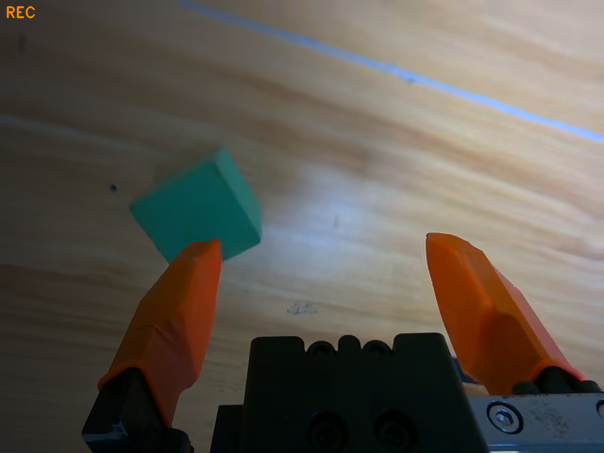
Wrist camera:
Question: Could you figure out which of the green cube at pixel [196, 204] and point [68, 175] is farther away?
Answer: Point [68, 175] is farther.

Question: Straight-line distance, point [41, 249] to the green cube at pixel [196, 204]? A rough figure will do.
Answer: It comes to 10 cm.

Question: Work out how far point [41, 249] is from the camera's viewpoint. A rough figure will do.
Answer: Close to 19 cm.

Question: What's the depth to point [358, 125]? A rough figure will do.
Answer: I'd estimate 18 cm.

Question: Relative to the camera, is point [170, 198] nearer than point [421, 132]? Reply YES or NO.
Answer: YES.

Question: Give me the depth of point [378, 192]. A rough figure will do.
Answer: That's 20 cm.

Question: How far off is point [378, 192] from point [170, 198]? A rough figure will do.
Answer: About 11 cm, straight-line.

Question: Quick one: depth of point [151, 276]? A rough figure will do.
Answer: Close to 20 cm.

